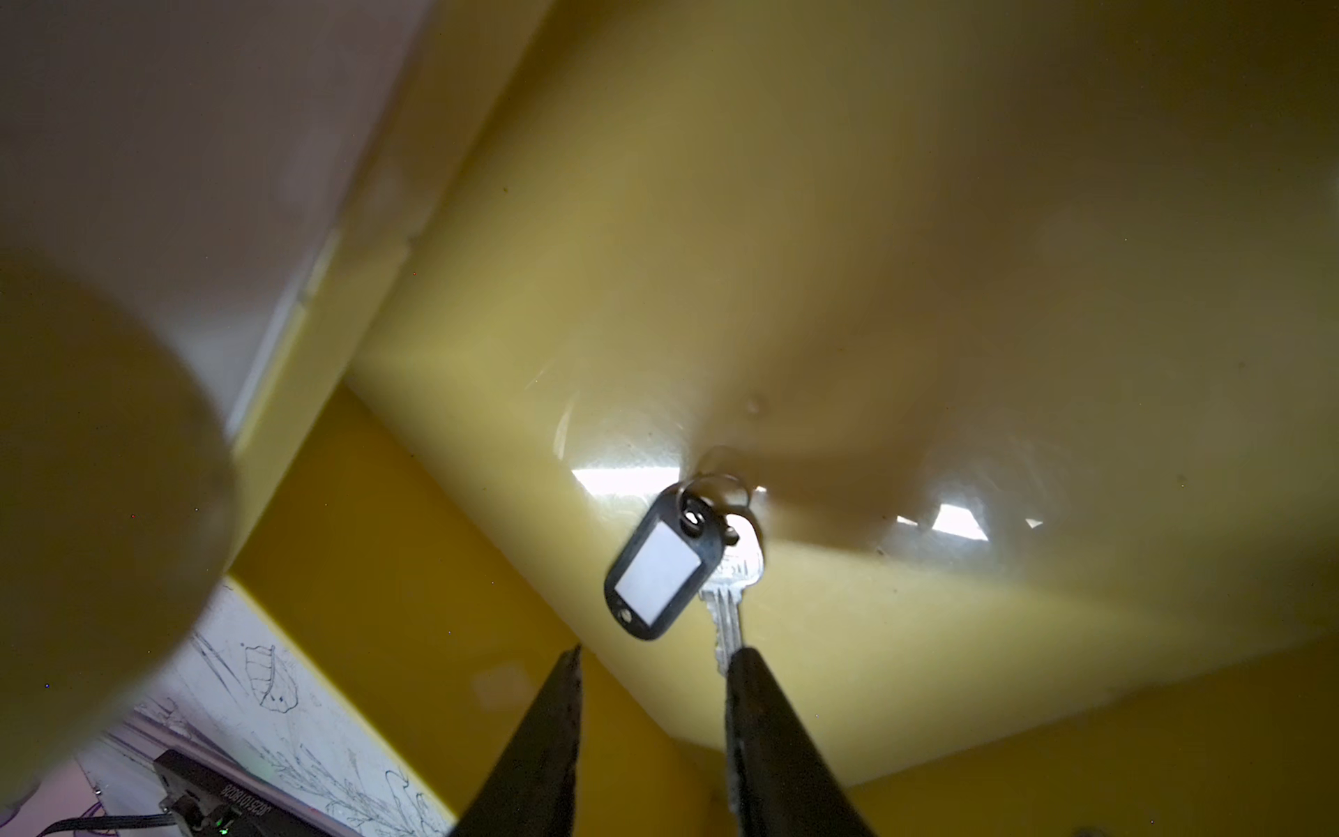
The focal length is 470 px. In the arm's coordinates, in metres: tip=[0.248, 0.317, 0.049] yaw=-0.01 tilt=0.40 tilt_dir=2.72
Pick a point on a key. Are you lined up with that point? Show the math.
Key: at (736, 573)
Spot straight below the gripper: (706, 580)
Error right in the image ≈ 0.007 m
Error up in the image ≈ 0.000 m
Image right, in the arm's axes = (cos(yaw), sin(yaw)) = (cos(-0.01), sin(-0.01)) = (1.000, -0.010)
Image up, in the arm's axes = (-sin(yaw), cos(yaw)) = (0.010, 1.000)
Move = error right * image right + error up * image up = 0.007 * (1.000, -0.010) + 0.000 * (0.010, 1.000) = (0.007, 0.000) m
Goal = tip + move = (0.248, 0.317) + (0.007, 0.000) = (0.255, 0.317) m
Distance to move = sqrt(0.007^2 + 0.000^2) = 0.007 m
Lined up (within 0.02 m)? 0.007 < 0.02, so yes
